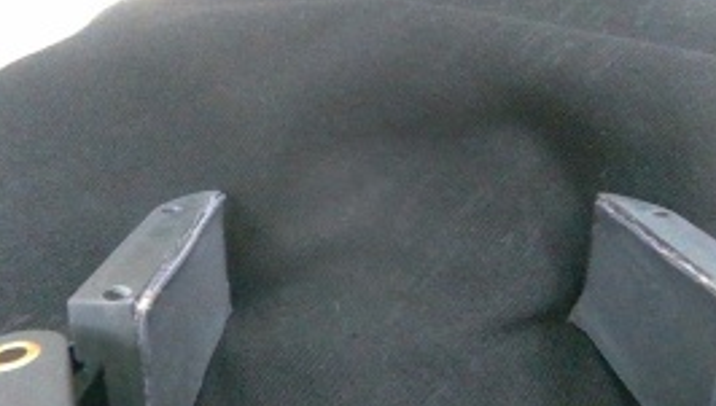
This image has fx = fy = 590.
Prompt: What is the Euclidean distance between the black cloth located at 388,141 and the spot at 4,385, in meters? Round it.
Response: 0.09 m

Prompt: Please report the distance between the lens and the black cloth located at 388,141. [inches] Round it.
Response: 5 in

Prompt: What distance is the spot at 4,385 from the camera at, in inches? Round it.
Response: 2 in

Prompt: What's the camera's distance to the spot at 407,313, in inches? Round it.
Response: 4 in

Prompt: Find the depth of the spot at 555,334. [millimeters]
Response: 107 mm

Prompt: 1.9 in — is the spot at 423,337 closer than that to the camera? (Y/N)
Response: N

